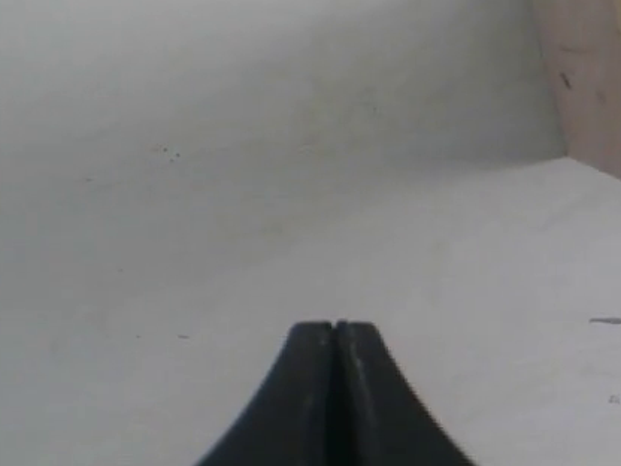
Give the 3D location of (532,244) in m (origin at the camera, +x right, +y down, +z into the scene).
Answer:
(0.084, 0.004, 0.278)

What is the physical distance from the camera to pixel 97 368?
0.972 feet

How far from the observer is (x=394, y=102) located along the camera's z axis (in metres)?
0.268

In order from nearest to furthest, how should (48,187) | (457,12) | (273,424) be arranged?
(273,424)
(457,12)
(48,187)

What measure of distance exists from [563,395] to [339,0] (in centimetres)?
17.4

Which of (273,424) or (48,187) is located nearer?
(273,424)

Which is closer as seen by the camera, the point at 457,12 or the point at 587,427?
the point at 457,12

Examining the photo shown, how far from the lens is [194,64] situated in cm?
26.8

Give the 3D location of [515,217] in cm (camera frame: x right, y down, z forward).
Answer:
(7.8, -0.6, 27.6)

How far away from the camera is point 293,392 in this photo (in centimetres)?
9.4

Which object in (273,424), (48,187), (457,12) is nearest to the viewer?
(273,424)

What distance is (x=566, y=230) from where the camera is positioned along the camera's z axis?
10.87 inches

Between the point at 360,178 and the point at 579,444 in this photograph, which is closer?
the point at 360,178

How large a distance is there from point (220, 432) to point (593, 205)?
0.557ft

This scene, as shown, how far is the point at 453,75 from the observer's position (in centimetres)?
26.5

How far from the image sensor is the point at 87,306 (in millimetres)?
291

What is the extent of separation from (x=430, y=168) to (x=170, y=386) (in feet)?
0.436

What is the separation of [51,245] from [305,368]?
21.0 centimetres

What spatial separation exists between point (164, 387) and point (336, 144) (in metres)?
0.118

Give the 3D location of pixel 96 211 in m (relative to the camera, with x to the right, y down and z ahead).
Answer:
(-0.081, -0.008, 0.282)

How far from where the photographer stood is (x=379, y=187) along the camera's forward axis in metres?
0.275

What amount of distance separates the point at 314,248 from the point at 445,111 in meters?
0.072

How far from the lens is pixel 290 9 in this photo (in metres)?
0.262
